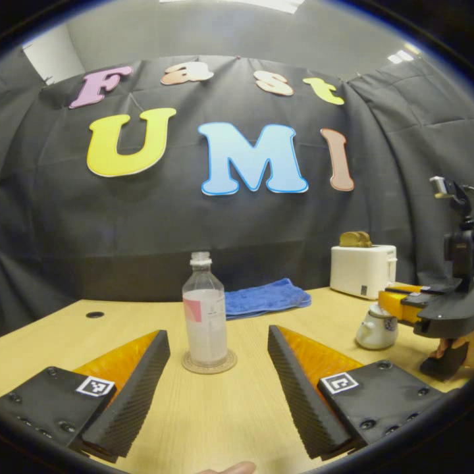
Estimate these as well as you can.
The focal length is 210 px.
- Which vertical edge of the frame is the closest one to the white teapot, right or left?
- right
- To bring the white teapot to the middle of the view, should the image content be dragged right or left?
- left
